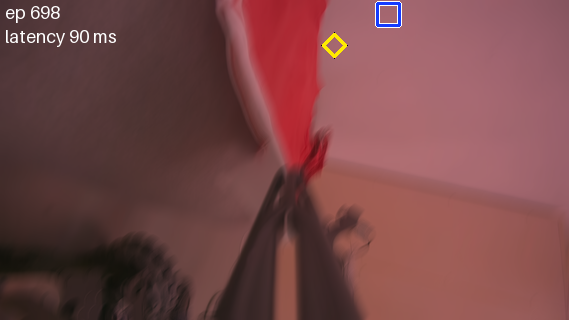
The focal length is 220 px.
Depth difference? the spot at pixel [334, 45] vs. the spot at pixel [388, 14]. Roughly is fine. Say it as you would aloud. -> Twelve centimetres
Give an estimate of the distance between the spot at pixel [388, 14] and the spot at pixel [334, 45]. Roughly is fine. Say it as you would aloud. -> Eighteen centimetres
